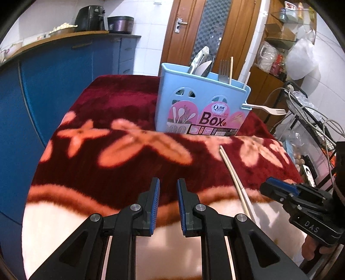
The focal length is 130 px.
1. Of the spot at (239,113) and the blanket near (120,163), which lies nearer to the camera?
blanket near (120,163)
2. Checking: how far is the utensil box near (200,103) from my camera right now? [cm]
20.4
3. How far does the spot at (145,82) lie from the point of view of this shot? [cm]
40.1
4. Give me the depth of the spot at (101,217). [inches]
2.6
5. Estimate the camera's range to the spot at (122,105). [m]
0.273
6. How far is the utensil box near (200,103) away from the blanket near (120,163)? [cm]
15.2
